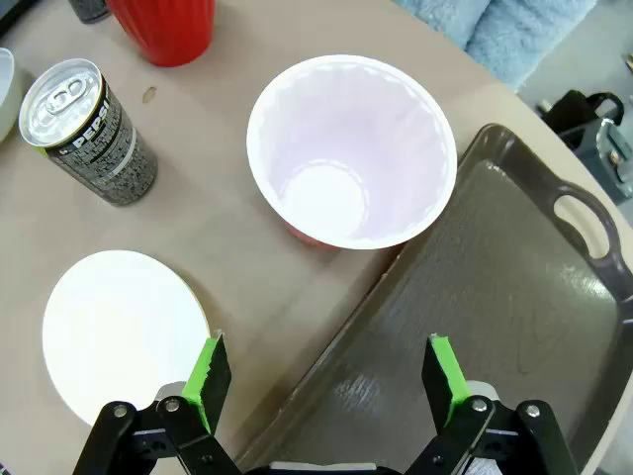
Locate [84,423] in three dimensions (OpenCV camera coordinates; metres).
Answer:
(-0.180, 0.135, 0.206)

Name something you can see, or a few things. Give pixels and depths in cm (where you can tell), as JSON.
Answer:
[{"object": "red cup", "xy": [351, 148]}, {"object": "bowl", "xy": [124, 332], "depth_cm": 18.1}]

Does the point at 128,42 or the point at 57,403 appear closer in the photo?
the point at 57,403

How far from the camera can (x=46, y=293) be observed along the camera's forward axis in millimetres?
217

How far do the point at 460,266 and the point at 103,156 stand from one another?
9.91 inches

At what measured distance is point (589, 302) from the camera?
0.275m

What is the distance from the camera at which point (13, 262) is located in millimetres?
215

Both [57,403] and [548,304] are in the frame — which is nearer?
[57,403]

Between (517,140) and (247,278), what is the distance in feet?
0.796

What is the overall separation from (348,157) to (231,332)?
0.146 metres

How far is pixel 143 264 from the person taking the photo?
0.186m

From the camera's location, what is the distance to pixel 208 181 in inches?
9.78

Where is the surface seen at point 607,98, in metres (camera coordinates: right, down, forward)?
(1.190, -0.610, 1.060)

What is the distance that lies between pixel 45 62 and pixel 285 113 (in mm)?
280

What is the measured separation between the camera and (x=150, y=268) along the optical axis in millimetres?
186

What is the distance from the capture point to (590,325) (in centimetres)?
27.2

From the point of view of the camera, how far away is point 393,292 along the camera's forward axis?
25.0 centimetres

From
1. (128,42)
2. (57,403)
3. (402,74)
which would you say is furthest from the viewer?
(128,42)
